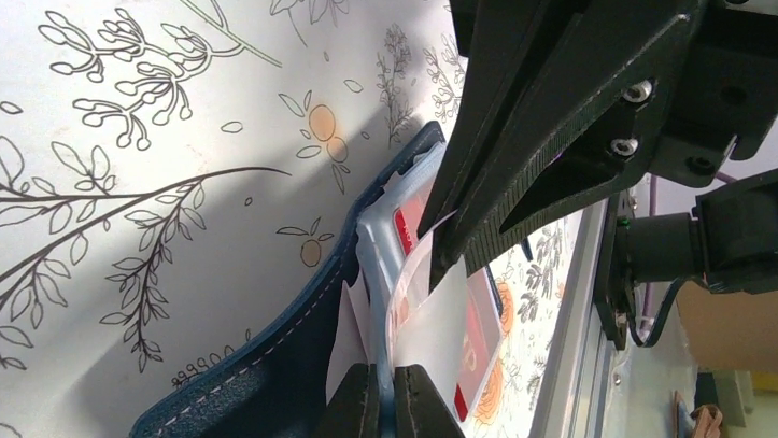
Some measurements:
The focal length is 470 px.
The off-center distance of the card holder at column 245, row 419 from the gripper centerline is 3.1 cm left.
